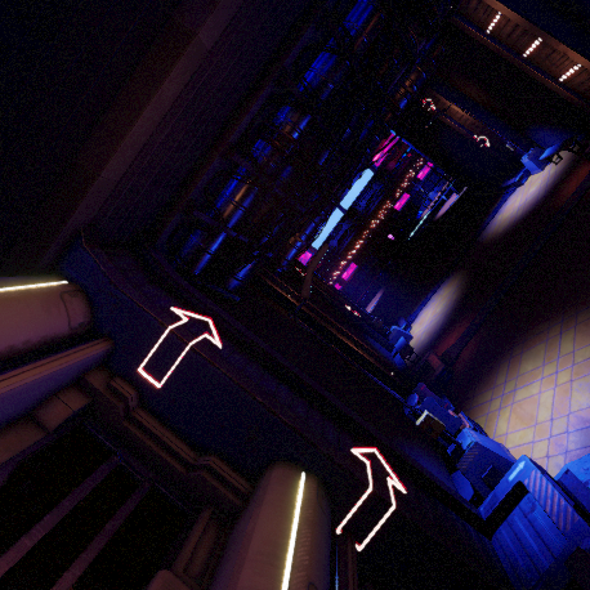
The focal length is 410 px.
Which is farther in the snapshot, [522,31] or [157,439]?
[522,31]

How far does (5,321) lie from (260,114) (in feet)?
21.8

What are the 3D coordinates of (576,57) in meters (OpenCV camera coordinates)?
(9.62, -8.15, 13.24)

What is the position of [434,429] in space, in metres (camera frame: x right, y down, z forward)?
(3.06, 2.88, 9.38)

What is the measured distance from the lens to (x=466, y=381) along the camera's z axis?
44.7 ft

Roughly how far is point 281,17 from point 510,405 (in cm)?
1042

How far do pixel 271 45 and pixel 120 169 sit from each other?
403 centimetres

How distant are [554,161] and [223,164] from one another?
17.1 m

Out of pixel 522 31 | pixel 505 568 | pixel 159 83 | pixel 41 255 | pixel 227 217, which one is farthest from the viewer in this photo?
pixel 522 31

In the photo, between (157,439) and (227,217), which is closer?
(157,439)

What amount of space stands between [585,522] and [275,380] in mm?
5275

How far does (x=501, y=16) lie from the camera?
1387cm

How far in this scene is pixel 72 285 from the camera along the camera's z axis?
6.47 meters

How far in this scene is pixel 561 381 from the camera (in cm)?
960

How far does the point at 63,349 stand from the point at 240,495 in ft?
10.6

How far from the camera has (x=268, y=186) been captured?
30.2ft

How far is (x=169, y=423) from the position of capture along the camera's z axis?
6657 mm

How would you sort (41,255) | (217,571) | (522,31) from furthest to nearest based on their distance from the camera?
(522,31) → (41,255) → (217,571)

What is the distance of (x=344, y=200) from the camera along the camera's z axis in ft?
132

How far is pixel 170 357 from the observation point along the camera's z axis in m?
6.54

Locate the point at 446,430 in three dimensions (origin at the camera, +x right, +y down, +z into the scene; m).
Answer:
(3.70, 3.25, 10.50)

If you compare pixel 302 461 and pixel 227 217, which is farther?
pixel 227 217

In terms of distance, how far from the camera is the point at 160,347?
21.5ft
